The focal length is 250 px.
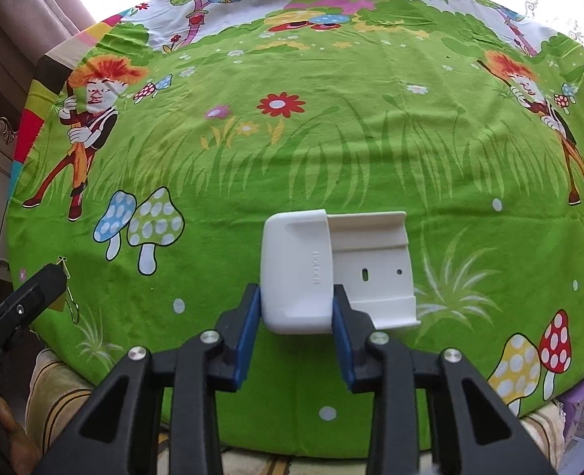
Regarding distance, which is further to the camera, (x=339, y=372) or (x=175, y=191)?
(x=175, y=191)

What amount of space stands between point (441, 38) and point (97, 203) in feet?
1.491

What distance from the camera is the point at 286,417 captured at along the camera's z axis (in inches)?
4.64

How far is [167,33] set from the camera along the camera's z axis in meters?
0.277

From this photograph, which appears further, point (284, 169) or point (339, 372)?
point (284, 169)

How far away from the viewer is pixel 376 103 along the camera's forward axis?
0.176 metres

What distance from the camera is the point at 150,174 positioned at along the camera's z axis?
0.186 meters

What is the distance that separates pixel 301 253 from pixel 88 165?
0.909ft

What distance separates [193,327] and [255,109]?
6.87 inches

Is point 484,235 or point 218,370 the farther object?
point 484,235

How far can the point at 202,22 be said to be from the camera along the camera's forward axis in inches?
11.05

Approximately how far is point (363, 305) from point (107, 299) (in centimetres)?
18.6

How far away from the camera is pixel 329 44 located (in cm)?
21.5

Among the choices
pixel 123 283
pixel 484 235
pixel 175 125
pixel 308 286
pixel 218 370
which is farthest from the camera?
pixel 175 125

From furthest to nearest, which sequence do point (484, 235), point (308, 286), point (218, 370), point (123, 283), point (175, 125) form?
1. point (175, 125)
2. point (123, 283)
3. point (484, 235)
4. point (308, 286)
5. point (218, 370)

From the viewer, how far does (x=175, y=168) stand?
0.594ft

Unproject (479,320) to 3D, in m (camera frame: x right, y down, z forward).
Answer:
(0.116, 0.053, 0.116)

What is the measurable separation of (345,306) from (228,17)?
44.6 cm

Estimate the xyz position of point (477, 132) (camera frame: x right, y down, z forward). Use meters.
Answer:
(0.159, -0.088, 0.155)

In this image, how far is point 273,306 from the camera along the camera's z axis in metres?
0.108

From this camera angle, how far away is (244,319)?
0.296 ft

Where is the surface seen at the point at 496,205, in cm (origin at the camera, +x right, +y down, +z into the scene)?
(14.8, -2.1, 13.4)

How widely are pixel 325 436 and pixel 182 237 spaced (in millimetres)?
158
